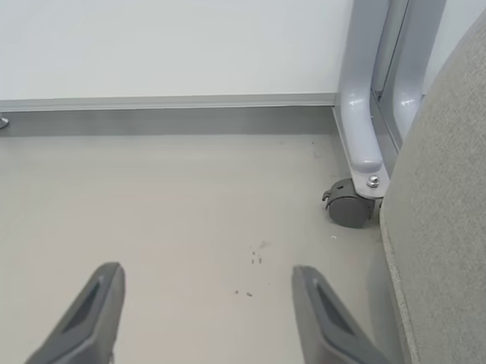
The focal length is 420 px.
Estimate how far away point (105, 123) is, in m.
0.732
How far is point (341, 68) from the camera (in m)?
0.573
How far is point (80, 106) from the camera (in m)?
0.652
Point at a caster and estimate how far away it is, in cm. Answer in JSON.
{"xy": [349, 207], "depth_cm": 50.9}
